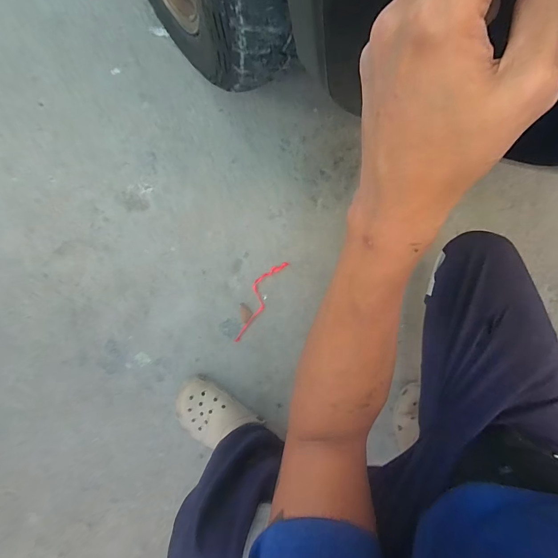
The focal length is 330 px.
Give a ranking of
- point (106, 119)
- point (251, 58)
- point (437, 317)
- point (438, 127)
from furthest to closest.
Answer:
point (106, 119) > point (437, 317) > point (251, 58) > point (438, 127)

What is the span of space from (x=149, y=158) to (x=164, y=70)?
206mm

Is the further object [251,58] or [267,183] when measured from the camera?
[267,183]

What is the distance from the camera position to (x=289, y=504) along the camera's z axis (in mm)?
259

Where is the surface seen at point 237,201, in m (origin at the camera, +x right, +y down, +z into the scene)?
(-0.095, -0.176, 0.754)

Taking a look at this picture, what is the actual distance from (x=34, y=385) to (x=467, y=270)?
3.081 feet

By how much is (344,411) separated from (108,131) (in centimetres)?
76.9

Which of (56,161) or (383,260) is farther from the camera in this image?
(56,161)

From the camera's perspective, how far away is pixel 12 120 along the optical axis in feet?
2.410

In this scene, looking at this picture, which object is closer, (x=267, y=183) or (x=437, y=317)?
(x=437, y=317)

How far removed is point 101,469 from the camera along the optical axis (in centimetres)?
71.7

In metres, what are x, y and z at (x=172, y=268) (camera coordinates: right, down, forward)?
(-0.241, -0.023, 0.747)

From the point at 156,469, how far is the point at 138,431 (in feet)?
0.293

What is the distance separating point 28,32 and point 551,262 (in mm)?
1304

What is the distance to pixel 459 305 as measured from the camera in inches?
20.71

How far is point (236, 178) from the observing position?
2.482 ft

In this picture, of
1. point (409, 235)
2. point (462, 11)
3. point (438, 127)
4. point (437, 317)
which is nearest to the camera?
point (462, 11)

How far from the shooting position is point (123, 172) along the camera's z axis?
740 mm

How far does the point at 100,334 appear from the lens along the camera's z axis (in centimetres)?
72.9

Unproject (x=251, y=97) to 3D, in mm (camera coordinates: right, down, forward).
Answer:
(-64, -418, 759)

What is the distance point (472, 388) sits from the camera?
1.496 feet

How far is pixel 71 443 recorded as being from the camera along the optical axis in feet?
2.346

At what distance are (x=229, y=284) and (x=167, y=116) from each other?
0.405m
